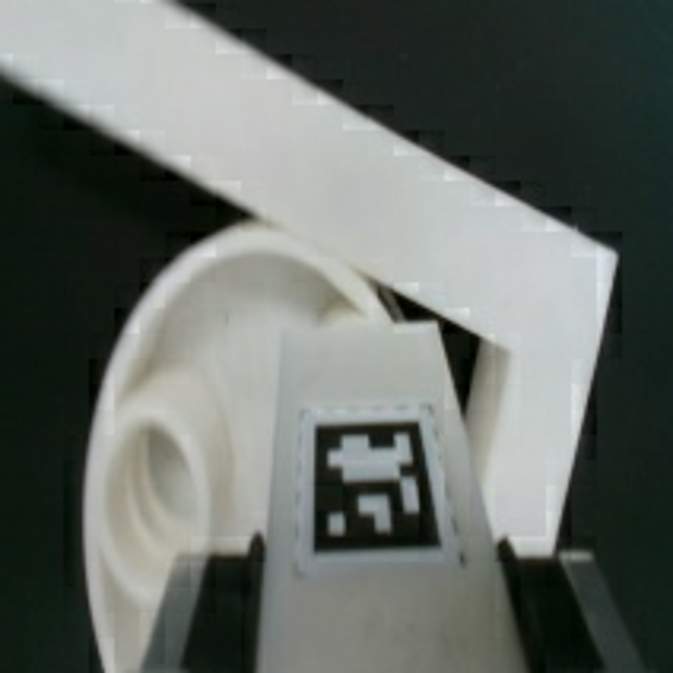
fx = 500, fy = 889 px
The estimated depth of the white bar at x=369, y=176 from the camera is 5 in.
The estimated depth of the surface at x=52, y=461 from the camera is 7 in.
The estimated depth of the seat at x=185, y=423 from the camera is 6 in.
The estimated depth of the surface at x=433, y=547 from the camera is 3 in.
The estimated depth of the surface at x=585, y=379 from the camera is 5 in.
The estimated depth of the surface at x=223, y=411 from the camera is 6 in.
